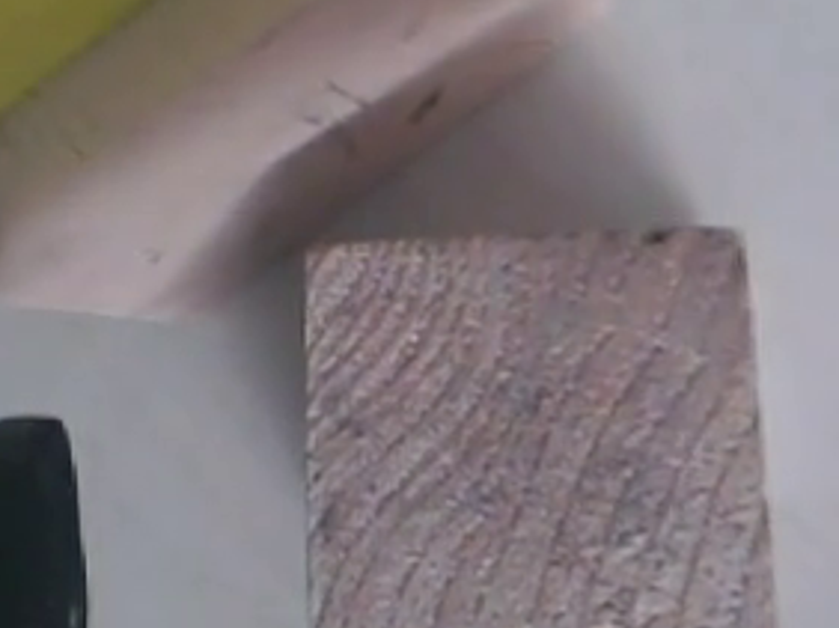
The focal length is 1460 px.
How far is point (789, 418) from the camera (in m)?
0.201
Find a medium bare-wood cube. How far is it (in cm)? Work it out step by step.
Position in the image: (539, 516)
Edge pixels: (311, 475), (763, 469)
Span in the image = sqrt((763 - 311)^2 + (475 - 469)^2) = 452 px
Real span ≈ 4.8 cm
Depth = focal length * real span / span in the image = 1460 * 4.8 / 452 = 15.5 cm
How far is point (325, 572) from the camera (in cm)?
15.6
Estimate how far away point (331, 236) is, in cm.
21.3
